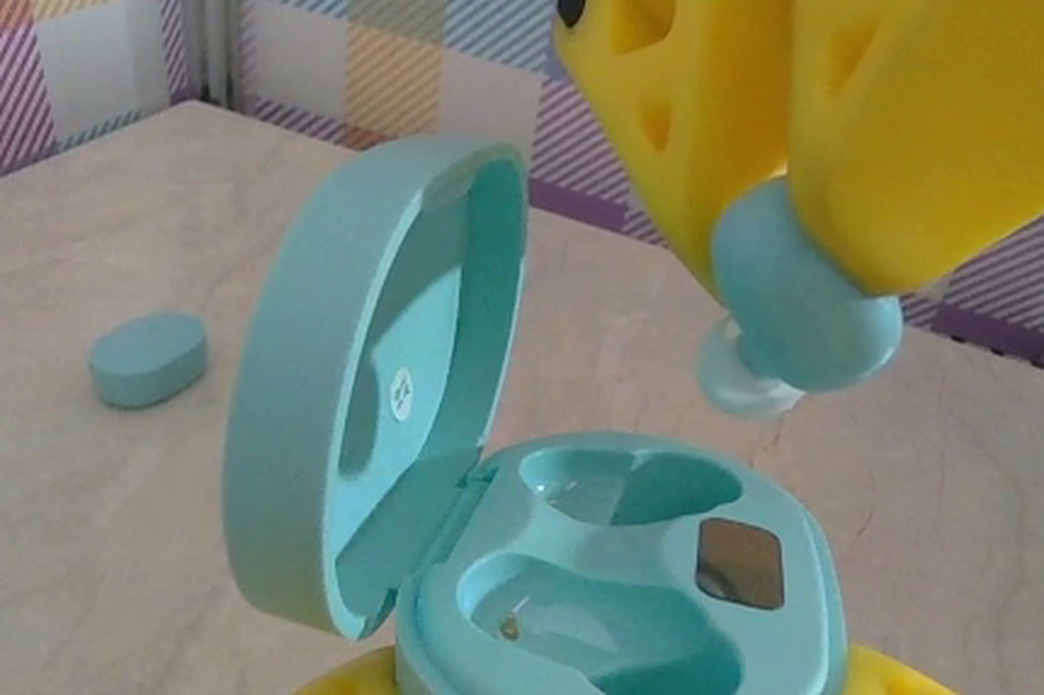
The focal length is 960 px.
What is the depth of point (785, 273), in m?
0.083
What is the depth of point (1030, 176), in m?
0.077
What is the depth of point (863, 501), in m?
0.509
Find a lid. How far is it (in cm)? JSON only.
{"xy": [355, 482], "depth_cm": 9.0}
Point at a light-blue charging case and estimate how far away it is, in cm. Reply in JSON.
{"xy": [620, 616], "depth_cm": 8.6}
